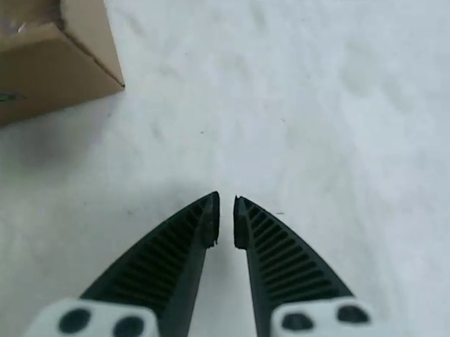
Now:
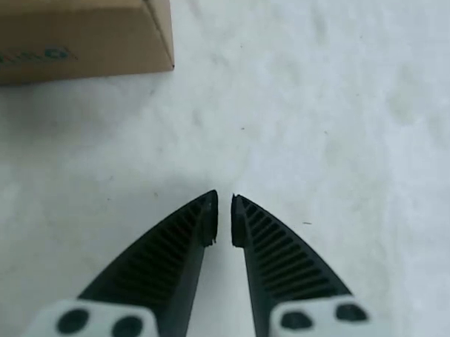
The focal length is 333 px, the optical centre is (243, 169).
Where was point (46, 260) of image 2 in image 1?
[36, 294]
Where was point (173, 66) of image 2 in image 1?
[123, 86]
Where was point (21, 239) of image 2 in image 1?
[10, 278]
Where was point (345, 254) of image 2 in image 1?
[323, 237]
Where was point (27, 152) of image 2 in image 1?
[2, 195]
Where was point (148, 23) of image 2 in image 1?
[75, 50]
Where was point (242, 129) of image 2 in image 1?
[201, 133]
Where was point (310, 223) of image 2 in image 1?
[283, 212]
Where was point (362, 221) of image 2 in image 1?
[334, 201]
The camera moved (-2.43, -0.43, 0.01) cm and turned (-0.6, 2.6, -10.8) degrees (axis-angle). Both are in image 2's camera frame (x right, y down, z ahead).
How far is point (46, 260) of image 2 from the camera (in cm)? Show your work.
Same point in image 1: (36, 294)
Lens distortion: small
Corrected for the turn = (36, 294) rotated by (0.6, -2.6, 10.8) degrees = (-5, 250)
Parallax in x = -5 - 46 = -51 px
Pixels from centre = -5 - 243 = -248 px
Depth = (focal length · move right - pixels from centre · move ahead) / parallax = (333 · (-2.43) - (-248) · 0.01) / (-51) = (-809.19 - (-2.48)) / (-51) = -806.71 / (-51) = 15.8 cm
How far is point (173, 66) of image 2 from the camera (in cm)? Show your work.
Same point in image 1: (123, 86)
Lens distortion: small
Corrected for the turn = (123, 86) rotated by (0.6, -2.6, 10.8) degrees = (124, 58)
Parallax in x = 124 - 173 = -49 px
Pixels from centre = 124 - 243 = -119 px
Depth = (focal length · move right - pixels from centre · move ahead) / parallax = (333 · (-2.43) - (-119) · 0.01) / (-49) = (-809.19 - (-1.19)) / (-49) = -808 / (-49) = 16.5 cm
